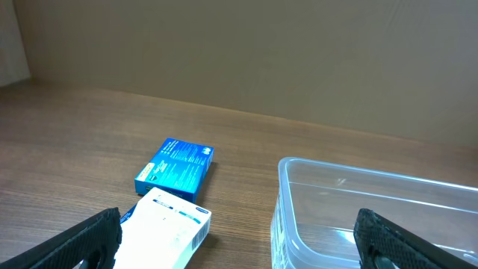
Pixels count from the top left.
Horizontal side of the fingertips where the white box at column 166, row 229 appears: left
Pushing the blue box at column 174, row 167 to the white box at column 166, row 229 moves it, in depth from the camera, closer
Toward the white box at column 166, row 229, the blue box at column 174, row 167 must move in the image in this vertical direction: down.
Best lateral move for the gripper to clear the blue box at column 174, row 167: right.
